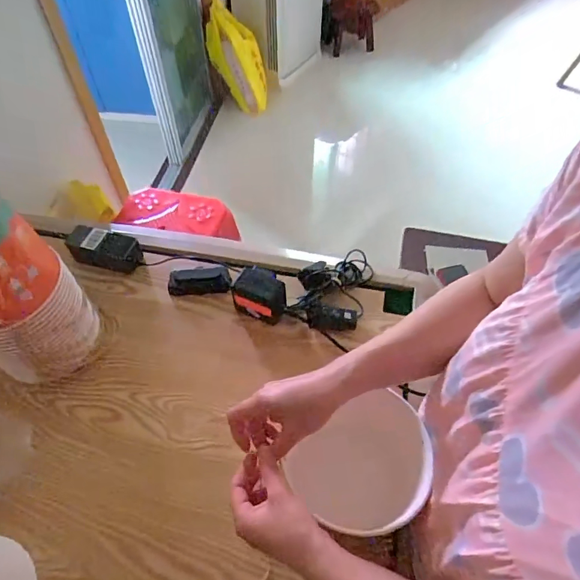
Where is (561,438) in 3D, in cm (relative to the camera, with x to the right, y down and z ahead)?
(16.1, 9.0, 27.6)

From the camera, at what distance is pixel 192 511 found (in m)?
0.549

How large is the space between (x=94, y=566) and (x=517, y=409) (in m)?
0.507

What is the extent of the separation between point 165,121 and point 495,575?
6.999 feet

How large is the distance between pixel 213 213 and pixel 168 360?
524 mm

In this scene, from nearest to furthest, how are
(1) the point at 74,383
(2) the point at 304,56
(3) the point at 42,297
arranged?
(3) the point at 42,297 → (1) the point at 74,383 → (2) the point at 304,56

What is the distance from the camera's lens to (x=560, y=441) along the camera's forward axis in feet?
0.905

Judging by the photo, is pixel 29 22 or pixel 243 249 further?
pixel 29 22

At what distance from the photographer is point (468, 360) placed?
0.371m

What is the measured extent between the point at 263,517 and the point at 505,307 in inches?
10.83

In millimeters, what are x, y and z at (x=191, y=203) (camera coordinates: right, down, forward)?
(-254, -215, 1102)

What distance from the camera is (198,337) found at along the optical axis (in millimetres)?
703

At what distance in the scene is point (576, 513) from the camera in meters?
0.250

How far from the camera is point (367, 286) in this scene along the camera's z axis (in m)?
0.751

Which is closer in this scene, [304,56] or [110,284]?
[110,284]

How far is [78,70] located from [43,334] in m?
0.976

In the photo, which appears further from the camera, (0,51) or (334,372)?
(0,51)

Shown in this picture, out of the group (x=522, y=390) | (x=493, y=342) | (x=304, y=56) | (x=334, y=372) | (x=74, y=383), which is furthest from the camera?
(x=304, y=56)

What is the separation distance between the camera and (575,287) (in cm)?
29.3

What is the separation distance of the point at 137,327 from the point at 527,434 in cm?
57.2

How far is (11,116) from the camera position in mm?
1043

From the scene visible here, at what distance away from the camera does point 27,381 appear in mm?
629

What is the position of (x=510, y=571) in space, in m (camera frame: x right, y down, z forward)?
(0.133, 0.173, 0.274)
